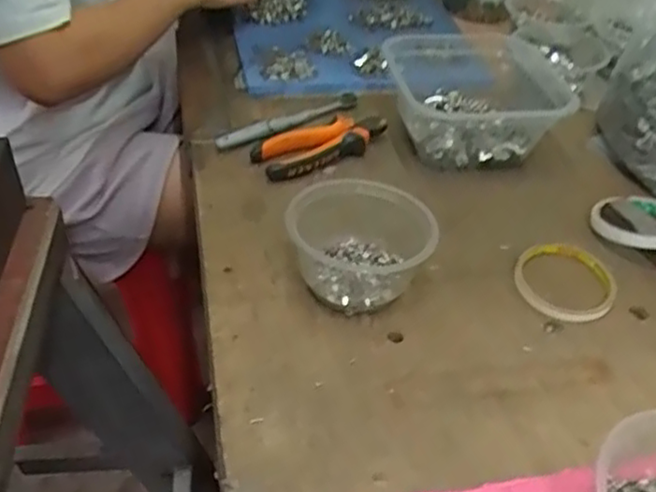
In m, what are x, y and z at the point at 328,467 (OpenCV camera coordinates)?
(0.001, 0.140, 0.434)

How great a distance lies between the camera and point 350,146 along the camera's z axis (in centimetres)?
69.0

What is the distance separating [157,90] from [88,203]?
0.718 ft

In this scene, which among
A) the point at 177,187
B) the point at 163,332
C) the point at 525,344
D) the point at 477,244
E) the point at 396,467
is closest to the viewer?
the point at 396,467

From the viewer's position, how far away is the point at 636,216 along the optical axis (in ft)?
2.06

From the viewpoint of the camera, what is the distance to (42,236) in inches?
24.85

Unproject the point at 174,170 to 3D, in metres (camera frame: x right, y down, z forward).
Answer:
(-0.193, -0.095, 0.860)

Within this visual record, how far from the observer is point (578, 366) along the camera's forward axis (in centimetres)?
51.6

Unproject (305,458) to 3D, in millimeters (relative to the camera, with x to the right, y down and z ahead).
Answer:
(-14, 135, 434)

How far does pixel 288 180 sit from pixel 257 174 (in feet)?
0.10

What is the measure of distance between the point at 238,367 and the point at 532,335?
0.23 meters

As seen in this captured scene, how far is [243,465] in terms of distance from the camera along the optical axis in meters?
0.43

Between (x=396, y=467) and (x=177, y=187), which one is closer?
(x=396, y=467)

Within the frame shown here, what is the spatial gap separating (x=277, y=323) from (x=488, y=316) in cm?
16.7

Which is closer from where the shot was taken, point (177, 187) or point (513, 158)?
point (513, 158)

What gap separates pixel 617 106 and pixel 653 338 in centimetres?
26.6

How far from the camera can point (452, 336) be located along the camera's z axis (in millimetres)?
528

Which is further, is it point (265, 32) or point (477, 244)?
point (265, 32)

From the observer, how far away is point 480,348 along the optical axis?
0.52 metres

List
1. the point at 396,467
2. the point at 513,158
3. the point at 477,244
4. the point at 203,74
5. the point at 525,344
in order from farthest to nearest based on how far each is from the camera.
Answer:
the point at 203,74 > the point at 513,158 > the point at 477,244 > the point at 525,344 > the point at 396,467

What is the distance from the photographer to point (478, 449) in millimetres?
458

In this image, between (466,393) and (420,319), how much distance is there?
0.238 ft

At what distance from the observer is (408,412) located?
47.4 centimetres
